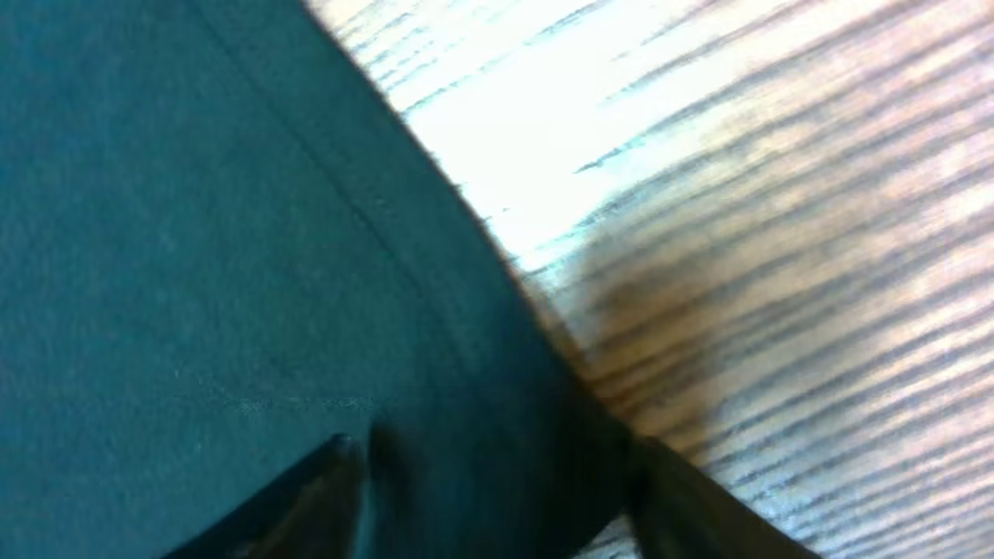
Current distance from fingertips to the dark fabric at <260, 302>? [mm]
around 62 mm

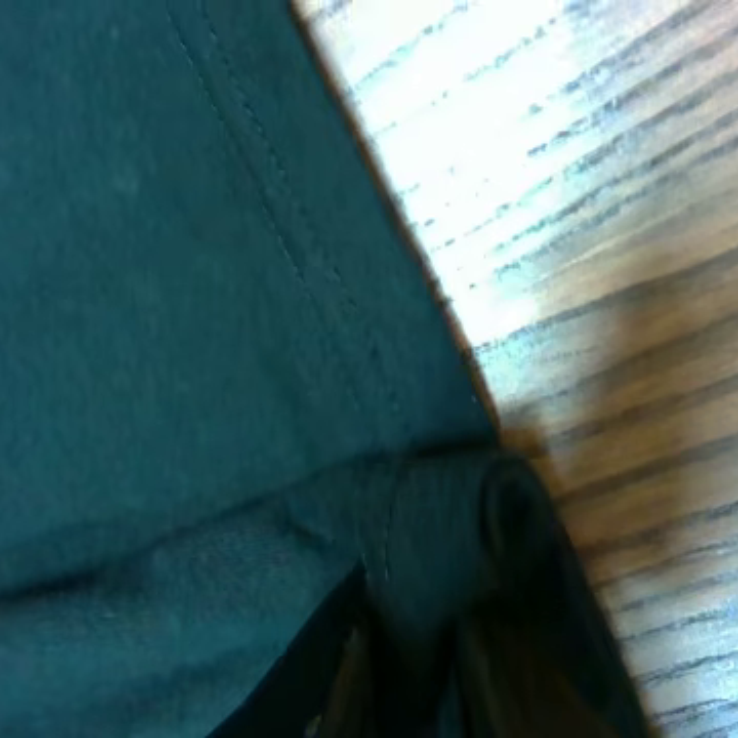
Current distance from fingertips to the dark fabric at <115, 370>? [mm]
around 66 mm

